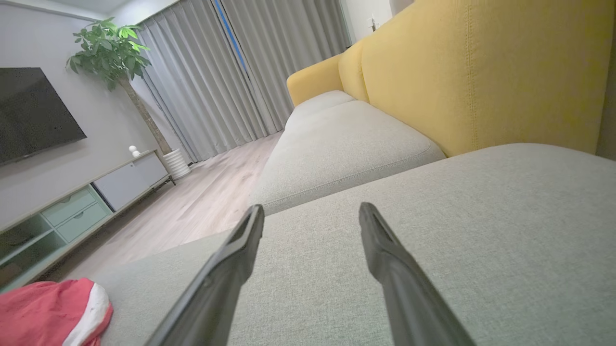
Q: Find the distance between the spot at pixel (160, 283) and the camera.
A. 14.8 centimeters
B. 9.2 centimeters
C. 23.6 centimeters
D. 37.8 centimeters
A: D
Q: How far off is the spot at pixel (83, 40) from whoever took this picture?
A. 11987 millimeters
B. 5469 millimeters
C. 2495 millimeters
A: C
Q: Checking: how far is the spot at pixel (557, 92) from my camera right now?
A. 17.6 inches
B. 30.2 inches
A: A
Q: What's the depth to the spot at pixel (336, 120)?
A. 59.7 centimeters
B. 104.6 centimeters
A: B
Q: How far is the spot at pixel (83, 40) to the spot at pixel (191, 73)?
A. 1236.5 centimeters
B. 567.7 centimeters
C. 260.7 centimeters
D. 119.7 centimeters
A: D
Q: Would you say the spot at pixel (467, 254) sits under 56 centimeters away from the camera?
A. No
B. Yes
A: B
